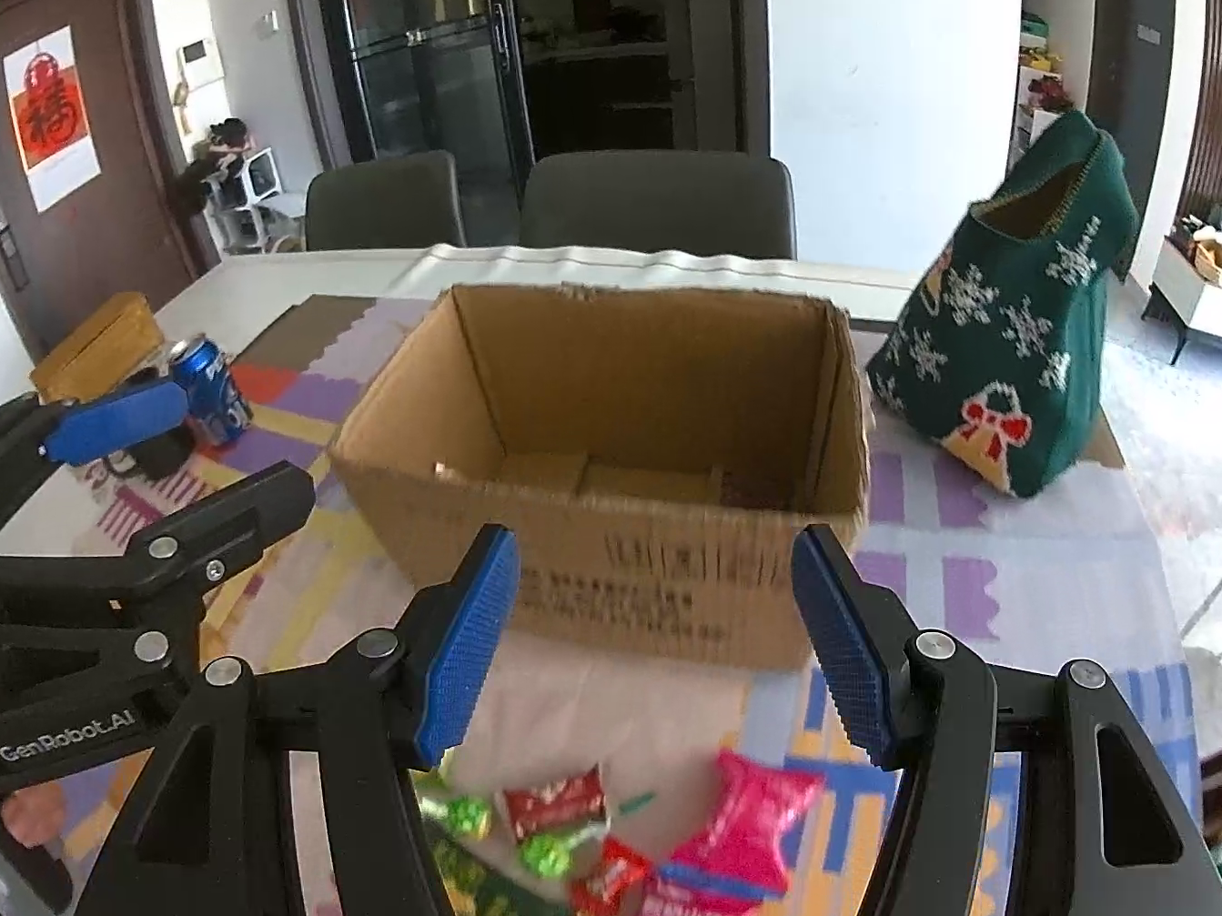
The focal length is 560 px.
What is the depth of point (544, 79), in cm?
314.4
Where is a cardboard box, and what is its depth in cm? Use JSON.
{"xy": [654, 444], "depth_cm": 37.7}
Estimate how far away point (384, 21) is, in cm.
141.0
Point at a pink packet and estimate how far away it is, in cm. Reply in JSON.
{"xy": [740, 846], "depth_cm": 18.2}
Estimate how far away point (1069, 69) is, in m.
2.307
